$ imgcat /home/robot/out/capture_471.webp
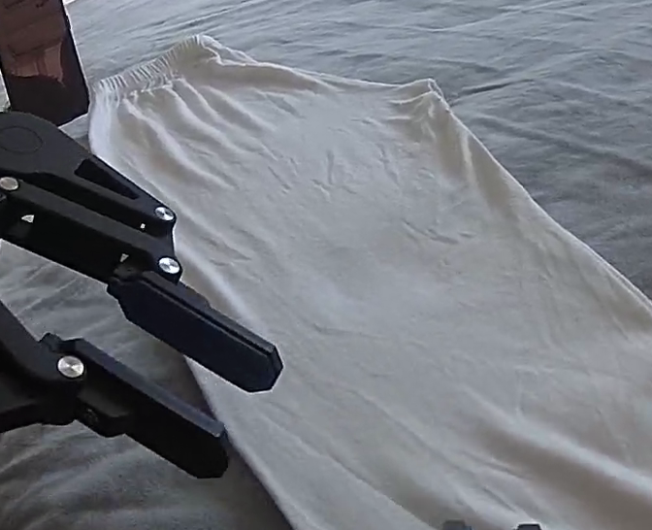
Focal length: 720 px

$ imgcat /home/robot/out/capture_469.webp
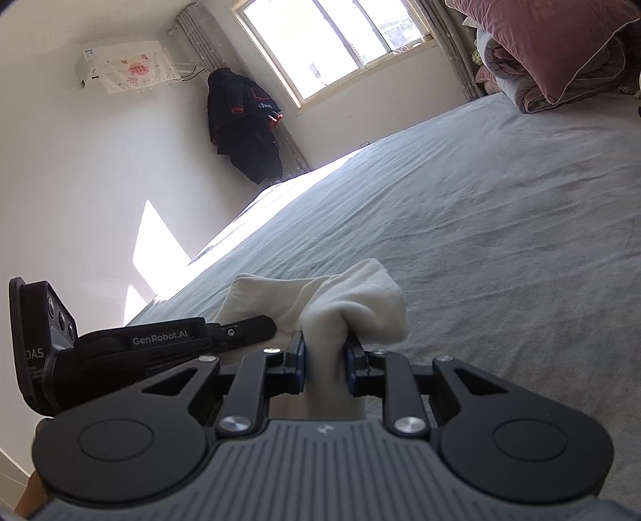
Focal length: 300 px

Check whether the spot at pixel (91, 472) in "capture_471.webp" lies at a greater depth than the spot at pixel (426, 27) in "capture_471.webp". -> no
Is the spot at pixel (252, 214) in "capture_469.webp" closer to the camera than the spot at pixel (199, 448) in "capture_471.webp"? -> no
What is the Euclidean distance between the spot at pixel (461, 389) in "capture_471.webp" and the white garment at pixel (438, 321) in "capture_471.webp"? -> 0.037m
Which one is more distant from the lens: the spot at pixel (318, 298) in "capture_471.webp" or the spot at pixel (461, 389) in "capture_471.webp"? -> the spot at pixel (318, 298) in "capture_471.webp"
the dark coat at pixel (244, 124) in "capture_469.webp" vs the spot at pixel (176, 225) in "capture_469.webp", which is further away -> the dark coat at pixel (244, 124) in "capture_469.webp"
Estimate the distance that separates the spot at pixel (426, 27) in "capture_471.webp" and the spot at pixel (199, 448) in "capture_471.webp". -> 0.453m
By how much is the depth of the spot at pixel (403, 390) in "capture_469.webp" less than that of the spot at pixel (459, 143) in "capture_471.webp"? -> 0.278m
